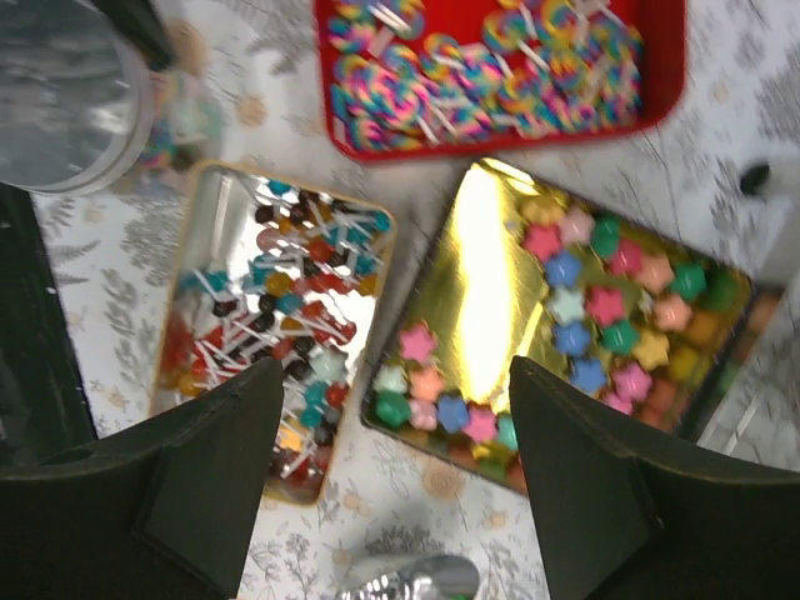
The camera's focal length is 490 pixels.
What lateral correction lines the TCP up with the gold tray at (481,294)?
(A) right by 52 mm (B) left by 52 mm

(A) right by 52 mm

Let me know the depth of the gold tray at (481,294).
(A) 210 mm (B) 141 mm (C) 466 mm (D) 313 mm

(D) 313 mm

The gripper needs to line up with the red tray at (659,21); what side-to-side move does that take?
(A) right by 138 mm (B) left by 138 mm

(A) right by 138 mm

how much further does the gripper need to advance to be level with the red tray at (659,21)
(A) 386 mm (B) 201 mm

(B) 201 mm

